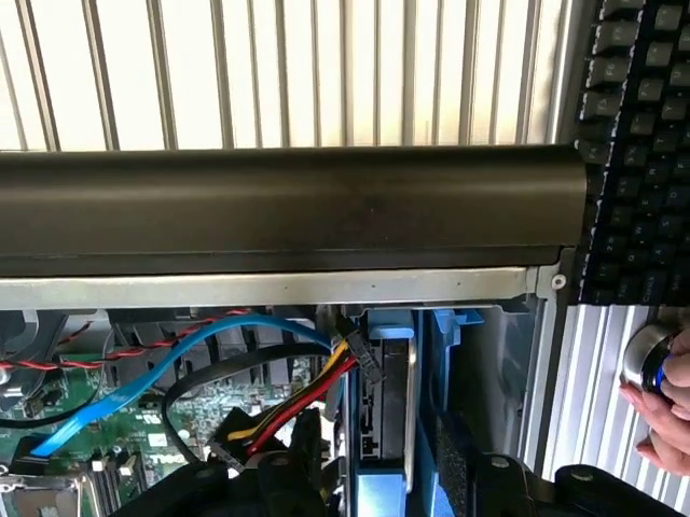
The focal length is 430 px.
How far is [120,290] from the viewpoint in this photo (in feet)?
0.447

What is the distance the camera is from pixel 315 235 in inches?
5.20

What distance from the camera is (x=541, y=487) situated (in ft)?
0.297

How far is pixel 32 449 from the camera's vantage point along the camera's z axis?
19.5 centimetres

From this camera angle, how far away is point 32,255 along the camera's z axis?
13.1cm

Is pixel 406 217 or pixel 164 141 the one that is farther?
pixel 164 141

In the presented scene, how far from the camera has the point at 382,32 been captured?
27.2cm

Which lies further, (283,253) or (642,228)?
(642,228)

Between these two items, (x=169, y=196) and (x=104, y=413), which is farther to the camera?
(x=104, y=413)

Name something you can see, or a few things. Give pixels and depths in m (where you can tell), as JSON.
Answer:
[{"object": "coloured cables", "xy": [314, 392]}, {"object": "disk", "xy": [384, 416], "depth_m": 0.174}]

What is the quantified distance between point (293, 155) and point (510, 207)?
7.0cm

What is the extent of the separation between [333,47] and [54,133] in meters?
0.195

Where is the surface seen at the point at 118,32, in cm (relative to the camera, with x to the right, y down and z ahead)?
(-14.4, -14.7, 26.7)

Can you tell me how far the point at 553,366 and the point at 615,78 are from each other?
0.199 metres

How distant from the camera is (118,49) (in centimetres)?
27.0

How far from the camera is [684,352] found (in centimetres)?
29.1

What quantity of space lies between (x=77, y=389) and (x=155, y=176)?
262mm

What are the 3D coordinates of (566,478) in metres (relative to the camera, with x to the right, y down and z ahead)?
(0.048, 0.046, 0.090)
